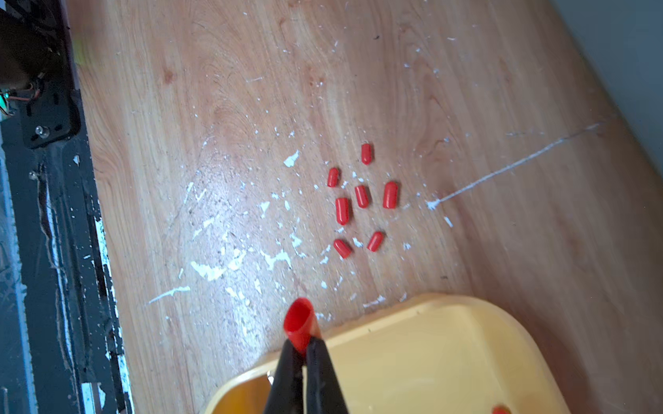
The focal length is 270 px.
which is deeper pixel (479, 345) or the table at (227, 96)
table at (227, 96)
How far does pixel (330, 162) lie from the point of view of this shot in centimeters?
27.0
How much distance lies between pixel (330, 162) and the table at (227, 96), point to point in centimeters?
13.5
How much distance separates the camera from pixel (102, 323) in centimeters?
27.6
